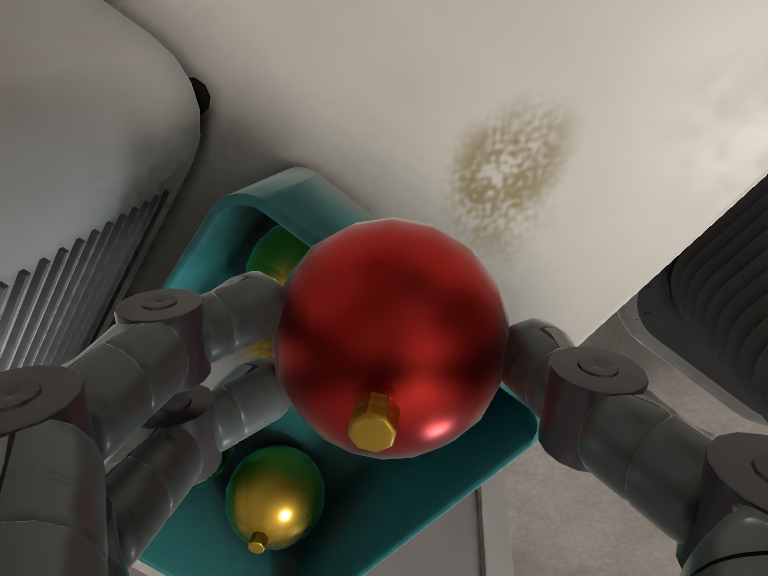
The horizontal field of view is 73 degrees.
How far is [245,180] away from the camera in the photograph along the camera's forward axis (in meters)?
0.27

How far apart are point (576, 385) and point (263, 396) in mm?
68

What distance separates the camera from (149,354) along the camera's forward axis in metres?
0.09

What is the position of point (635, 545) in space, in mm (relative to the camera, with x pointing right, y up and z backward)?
(681, -697, -1416)

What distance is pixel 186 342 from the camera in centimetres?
9.9

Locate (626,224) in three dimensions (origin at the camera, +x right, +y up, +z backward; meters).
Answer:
(0.117, 0.031, -0.253)

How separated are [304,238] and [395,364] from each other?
3.79 inches

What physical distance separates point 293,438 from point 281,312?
0.781ft

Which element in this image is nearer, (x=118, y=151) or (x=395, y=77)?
(x=118, y=151)

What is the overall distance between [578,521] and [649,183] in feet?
4.59

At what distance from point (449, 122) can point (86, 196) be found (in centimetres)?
15.3

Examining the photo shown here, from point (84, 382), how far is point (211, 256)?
0.16m

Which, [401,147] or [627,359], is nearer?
[627,359]

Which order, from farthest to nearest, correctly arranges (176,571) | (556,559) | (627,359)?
(556,559), (176,571), (627,359)

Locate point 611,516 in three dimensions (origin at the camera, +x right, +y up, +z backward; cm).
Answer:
(60.0, -60.3, -138.0)

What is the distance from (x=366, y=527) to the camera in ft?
0.94

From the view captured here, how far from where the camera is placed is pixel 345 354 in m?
0.10

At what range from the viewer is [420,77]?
235 mm

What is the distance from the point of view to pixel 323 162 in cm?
25.7

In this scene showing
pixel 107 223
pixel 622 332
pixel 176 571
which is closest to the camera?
pixel 107 223

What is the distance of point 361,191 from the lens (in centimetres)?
26.1

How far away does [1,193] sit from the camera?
137 mm

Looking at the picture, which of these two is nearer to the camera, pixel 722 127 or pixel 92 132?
pixel 92 132
